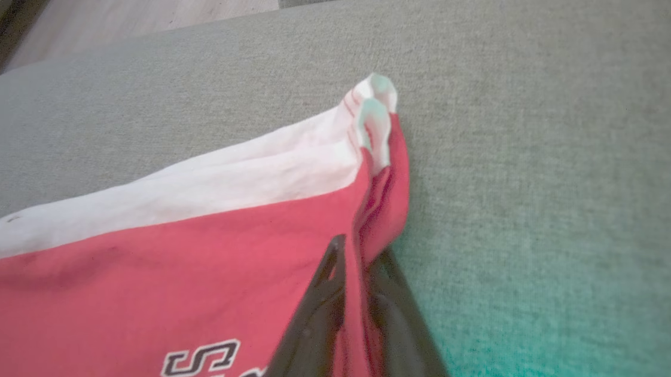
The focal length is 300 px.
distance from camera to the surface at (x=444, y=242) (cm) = 9.2
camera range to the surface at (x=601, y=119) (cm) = 9.2
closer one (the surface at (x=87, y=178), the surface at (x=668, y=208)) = surface at (x=668, y=208)
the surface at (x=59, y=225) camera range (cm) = 14.5
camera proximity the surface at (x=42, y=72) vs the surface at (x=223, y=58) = surface at (x=223, y=58)
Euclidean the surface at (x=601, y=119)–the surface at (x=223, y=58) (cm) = 18.6
